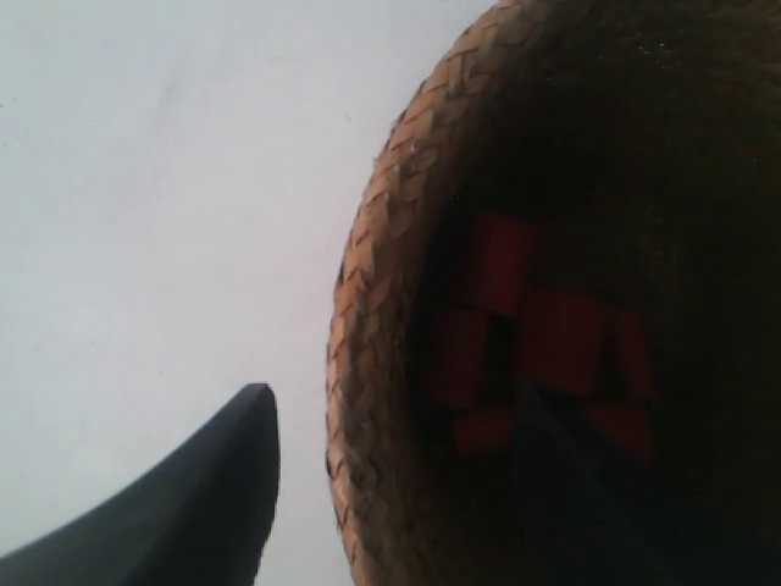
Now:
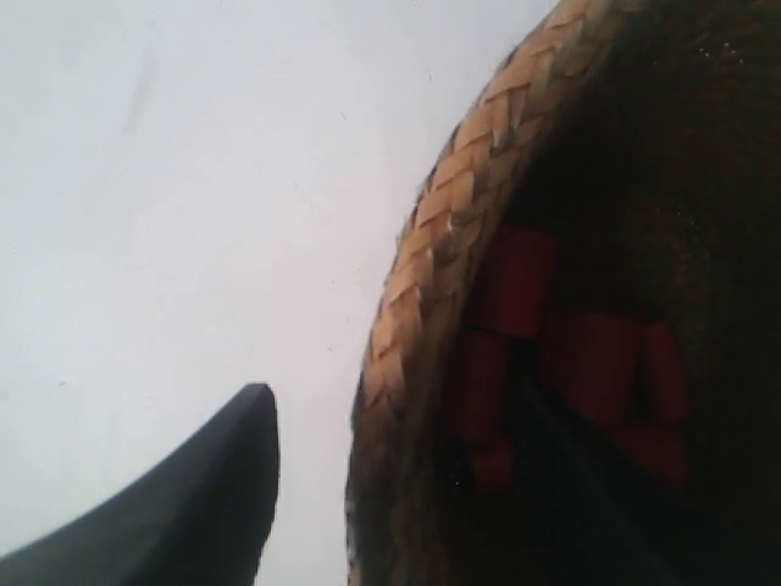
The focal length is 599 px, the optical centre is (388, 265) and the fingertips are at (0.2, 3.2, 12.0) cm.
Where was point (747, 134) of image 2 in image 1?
[696, 135]
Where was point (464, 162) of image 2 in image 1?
[426, 102]
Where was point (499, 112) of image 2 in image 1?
[454, 68]
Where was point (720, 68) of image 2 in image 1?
[662, 68]
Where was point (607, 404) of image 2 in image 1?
[578, 378]
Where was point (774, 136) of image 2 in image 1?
[718, 134]
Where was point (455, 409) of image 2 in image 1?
[440, 379]
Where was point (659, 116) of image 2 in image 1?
[620, 119]
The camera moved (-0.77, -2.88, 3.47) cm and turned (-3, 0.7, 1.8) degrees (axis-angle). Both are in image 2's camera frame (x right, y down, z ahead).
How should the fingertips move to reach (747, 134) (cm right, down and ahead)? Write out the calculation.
Match in image 1: (696, 135)
Lens distortion: small
Without the rotation = (696, 135) rotated by (3, -0.7, -1.8) degrees = (686, 93)
Shift in x = 686 - 747 = -61 px
Pixels from centre = 686 - 388 = 298 px
Depth = (focal length × move right - pixels from centre × move ahead) / shift = (599 × (-0.77) - 298 × 3.47) / (-61) = (-461.23 - 1034.06) / (-61) = -1495.29 / (-61) = 24.5 cm
Right of the camera ≈ 14.5 cm
Down from the camera ≈ -5.3 cm
Offset = (right, down, depth) - fingertips = (14.5, -5.3, 24.5) - (0.2, 3.2, 12.0) = (14.3, -8.5, 12.5) cm
Between the fingers? no
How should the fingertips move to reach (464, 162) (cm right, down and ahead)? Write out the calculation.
Match in image 1: (426, 102)
Lens distortion: small
Without the rotation = (426, 102) rotated by (3, -0.7, -1.8) degrees = (413, 67)
Shift in y = 67 - 162 = -95 px
Pixels from centre = 67 - 265 = -198 px
Depth = (focal length × move down - pixels from centre × move ahead) / shift = (599 × (-2.88) - (-198) × 3.47) / (-95) = (-1725.12 - (-687.06)) / (-95) = -1038.06 / (-95) = 10.9 cm
Right of the camera = (x - centre x) × depth / focal length = (464 - 388) × 10.9 / 599 = 1.4 cm
Down from the camera = (y - centre y) × depth / focal length = (162 - 265) × 10.9 / 599 = -1.9 cm
Offset = (right, down, depth) - fingertips = (1.4, -1.9, 10.9) - (0.2, 3.2, 12.0) = (1.2, -5.1, -1.1) cm
Between the fingers? no
